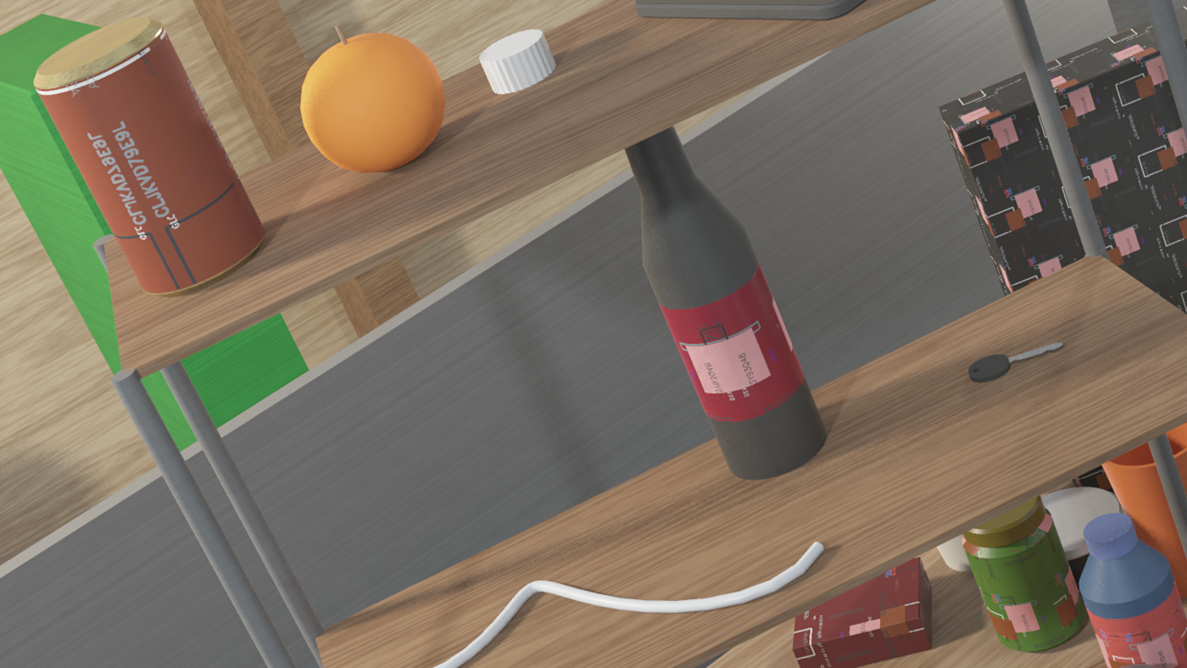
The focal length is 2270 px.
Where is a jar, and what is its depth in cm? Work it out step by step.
Pixel: (1025, 578)
Edge pixels: (982, 596), (1068, 563)
Apparent span = √((1068 - 982)² + (596 - 563)²) = 92 px
Physical span ≈ 6.0 cm
Distance from the camera = focal length × physical span / apparent span = 2270 × 6.0 / 92 = 148.0 cm
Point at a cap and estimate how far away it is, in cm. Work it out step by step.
Pixel: (517, 61)
Edge pixels: (487, 75), (549, 47)
Apparent span = √((549 - 487)² + (75 - 47)²) = 68 px
Physical span ≈ 3.5 cm
Distance from the camera = focal length × physical span / apparent span = 2270 × 3.5 / 68 = 116.8 cm
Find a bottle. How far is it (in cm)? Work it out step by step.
Pixel: (1132, 597)
Edge pixels: (1087, 610), (1174, 581)
Apparent span = √((1174 - 1087)² + (610 - 581)²) = 92 px
Physical span ≈ 5.5 cm
Distance from the camera = focal length × physical span / apparent span = 2270 × 5.5 / 92 = 135.7 cm
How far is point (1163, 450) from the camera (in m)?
1.42
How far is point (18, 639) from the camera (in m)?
1.68
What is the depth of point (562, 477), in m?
1.90
